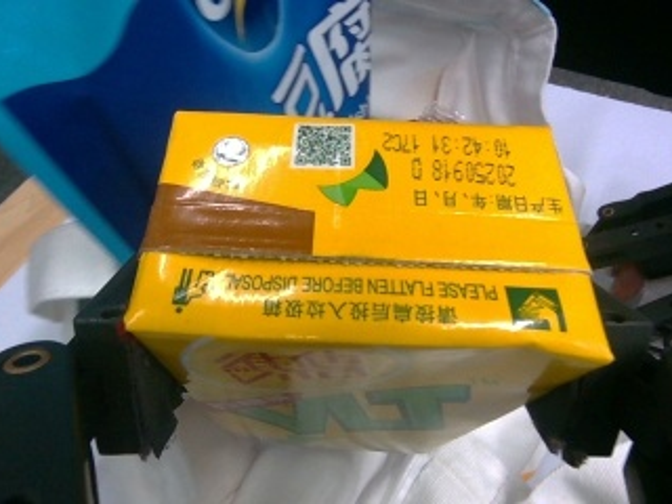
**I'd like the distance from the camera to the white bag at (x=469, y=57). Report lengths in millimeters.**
283 mm

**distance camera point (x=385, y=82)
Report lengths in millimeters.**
283 mm

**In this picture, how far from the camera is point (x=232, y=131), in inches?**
3.2 in

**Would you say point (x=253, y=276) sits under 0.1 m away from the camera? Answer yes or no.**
yes

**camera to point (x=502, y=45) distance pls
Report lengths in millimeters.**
259 mm

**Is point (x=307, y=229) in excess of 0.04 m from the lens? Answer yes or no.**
yes

